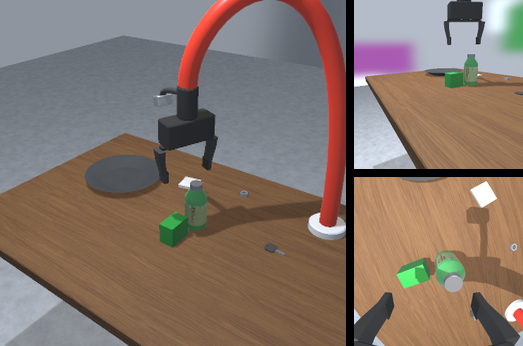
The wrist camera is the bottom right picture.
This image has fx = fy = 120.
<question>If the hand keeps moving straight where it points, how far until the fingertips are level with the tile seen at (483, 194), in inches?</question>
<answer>6.2 in</answer>
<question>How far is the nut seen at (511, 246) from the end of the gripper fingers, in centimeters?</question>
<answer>26.7 cm</answer>
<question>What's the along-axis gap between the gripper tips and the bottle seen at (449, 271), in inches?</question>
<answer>2.2 in</answer>
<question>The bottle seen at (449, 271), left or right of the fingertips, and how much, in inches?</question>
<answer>1.1 in right</answer>
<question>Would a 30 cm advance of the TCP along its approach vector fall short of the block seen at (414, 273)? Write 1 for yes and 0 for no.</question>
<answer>0</answer>
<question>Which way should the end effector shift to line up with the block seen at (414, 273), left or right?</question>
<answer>left</answer>
